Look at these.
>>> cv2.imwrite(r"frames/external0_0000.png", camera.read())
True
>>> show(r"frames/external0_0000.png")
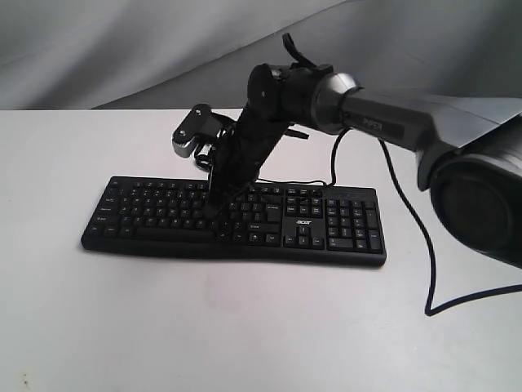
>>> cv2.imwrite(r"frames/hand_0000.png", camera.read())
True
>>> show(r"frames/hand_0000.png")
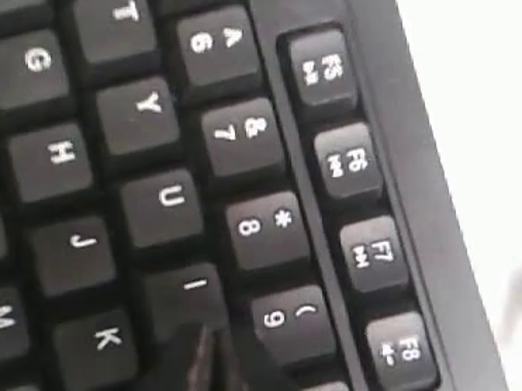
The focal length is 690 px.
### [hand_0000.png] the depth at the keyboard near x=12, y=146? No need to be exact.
13 cm

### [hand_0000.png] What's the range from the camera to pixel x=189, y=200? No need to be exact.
13 cm

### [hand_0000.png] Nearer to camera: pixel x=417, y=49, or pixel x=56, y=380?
pixel x=56, y=380

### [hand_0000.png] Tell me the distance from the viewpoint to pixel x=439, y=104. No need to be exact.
17 cm

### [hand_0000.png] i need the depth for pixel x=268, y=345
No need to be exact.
13 cm

